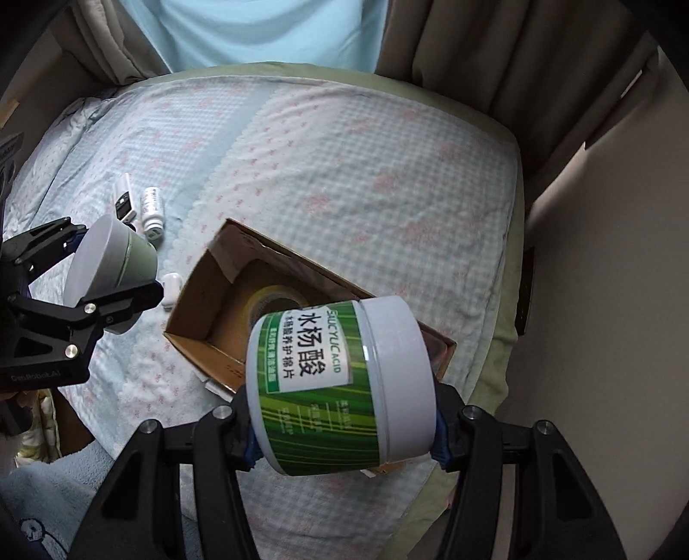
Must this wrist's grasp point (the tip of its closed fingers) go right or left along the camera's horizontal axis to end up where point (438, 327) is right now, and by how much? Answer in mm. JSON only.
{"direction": "right", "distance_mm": 134}

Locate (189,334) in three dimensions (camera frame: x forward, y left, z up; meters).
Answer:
(0.318, 0.215, -0.057)

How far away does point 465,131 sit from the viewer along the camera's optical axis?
1.460ft

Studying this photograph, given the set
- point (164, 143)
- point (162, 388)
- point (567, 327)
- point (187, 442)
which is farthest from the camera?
point (164, 143)

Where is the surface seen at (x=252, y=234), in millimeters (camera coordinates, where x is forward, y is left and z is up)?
(305, 113, 72)

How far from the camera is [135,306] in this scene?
0.355 ft

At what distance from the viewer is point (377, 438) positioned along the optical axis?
73mm

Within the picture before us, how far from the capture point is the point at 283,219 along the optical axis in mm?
407

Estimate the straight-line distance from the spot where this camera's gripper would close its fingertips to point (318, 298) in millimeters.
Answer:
247

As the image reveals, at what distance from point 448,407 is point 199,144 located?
2.090 feet

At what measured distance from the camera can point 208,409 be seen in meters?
0.341

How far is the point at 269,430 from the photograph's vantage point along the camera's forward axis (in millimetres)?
71

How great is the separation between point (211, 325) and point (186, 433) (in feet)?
1.087

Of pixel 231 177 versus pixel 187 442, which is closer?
pixel 187 442

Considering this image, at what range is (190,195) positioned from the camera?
427 mm

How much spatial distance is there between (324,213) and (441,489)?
0.483 meters

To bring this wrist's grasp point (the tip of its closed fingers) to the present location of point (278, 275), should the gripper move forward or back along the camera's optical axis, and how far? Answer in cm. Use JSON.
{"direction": "forward", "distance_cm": 25.1}

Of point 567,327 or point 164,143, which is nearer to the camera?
point 567,327

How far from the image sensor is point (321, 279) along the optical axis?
1.013 ft

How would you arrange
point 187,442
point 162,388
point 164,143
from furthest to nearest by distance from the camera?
1. point 164,143
2. point 162,388
3. point 187,442

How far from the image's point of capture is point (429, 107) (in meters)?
0.453

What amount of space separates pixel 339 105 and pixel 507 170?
1.240 feet

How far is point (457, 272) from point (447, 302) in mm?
51

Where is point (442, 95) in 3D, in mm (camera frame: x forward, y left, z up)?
(502, -248, 505)

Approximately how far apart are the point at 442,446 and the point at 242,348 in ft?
1.127

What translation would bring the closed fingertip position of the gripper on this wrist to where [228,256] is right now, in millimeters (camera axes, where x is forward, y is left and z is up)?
(203, 160, 87)
